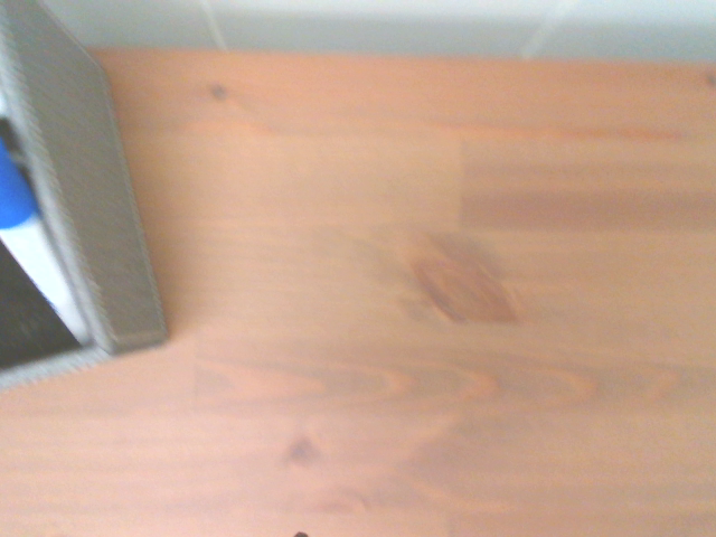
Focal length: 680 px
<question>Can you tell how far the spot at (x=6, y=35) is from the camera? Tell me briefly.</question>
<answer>0.232 m, roughly.</answer>
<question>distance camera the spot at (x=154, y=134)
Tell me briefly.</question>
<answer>Estimated at 0.312 m.</answer>
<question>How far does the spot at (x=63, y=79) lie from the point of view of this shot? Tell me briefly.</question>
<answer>Looks like 0.266 m.</answer>
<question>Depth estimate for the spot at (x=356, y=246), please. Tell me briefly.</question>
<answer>Around 0.312 m.</answer>
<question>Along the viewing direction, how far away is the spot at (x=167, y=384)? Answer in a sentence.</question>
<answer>It's about 0.309 m away.</answer>
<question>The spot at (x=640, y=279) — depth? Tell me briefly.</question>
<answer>Around 0.316 m.</answer>
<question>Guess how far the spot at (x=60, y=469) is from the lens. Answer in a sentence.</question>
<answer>The camera is 0.308 m from the spot at (x=60, y=469).</answer>
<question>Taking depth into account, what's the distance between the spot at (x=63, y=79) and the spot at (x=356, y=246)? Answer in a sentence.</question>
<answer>It comes to 0.138 m.</answer>
